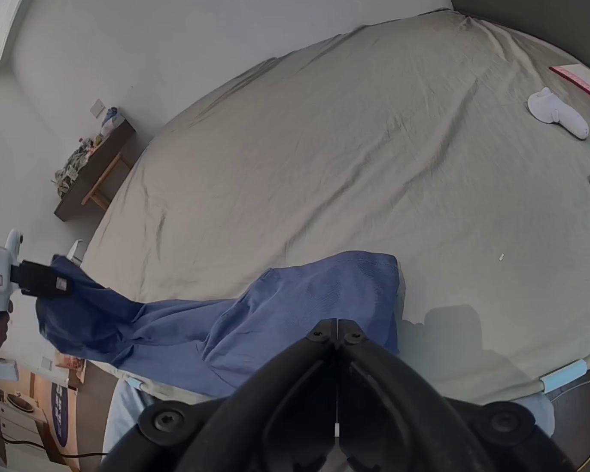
The estimated depth of the surface at (238, 184) from the camera is 19.7 inches.
Measured from the camera, the surface at (269, 108) is 26.7 inches away.
From the viewpoint of this photo, the surface at (465, 316) is 7.3 inches away.
Along the optical axis, the surface at (256, 156) lies beyond the surface at (204, 249) by 3.9 inches.
The surface at (238, 184) and the surface at (482, 238) sit about 17.6 inches from each other.
